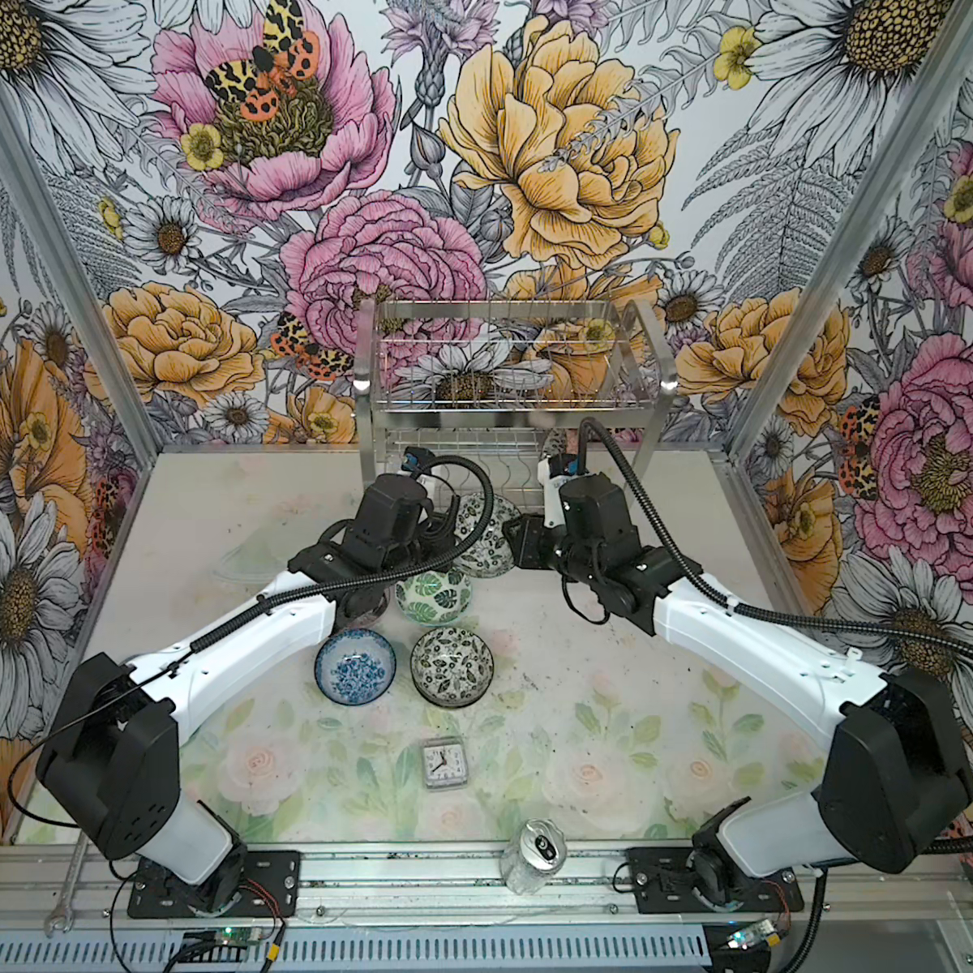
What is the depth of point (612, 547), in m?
0.64
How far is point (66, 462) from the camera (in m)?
0.97
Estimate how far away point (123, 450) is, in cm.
116.4
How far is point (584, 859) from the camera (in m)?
0.79
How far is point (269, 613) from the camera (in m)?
0.53
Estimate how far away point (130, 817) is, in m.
0.43
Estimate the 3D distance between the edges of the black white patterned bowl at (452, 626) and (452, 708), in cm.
11.4
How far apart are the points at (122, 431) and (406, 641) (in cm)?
67.5
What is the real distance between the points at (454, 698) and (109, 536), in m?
0.69
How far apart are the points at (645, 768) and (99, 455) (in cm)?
100.7
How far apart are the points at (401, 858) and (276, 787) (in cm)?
18.9
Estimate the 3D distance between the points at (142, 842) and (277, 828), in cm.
36.9
